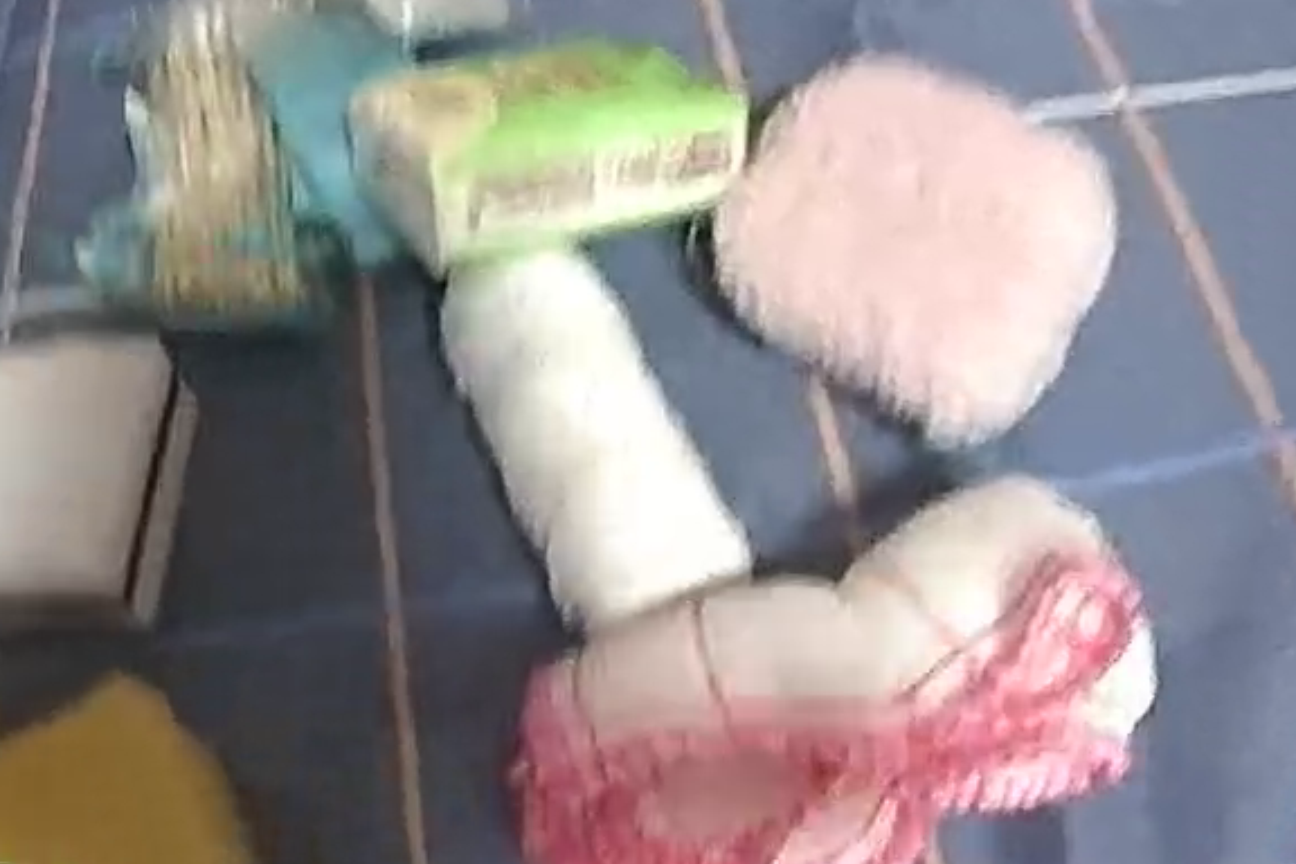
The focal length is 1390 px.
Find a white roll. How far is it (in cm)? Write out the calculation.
Pixel: (622, 509)
Edges: (500, 473), (661, 398)
Span in the image = √((661 − 500)² + (473 − 398)²) = 178 px
True span ≈ 3.3 cm
Distance = focal length × true span ÷ span in the image = 1390 × 3.3 ÷ 178 = 25.8 cm
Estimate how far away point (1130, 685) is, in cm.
21.4
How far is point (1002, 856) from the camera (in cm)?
23.3
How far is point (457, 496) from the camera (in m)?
0.279
